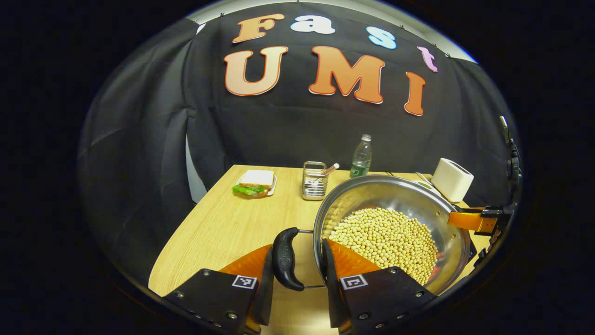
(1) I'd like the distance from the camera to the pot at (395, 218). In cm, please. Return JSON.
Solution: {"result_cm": 22.1}
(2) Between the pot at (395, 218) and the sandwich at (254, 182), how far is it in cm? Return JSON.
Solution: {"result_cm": 40.2}
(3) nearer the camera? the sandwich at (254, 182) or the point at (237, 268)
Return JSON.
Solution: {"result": "point at (237, 268)"}
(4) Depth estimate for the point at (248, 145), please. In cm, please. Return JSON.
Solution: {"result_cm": 76.3}
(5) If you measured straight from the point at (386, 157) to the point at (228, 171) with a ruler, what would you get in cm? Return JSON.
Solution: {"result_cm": 81.7}
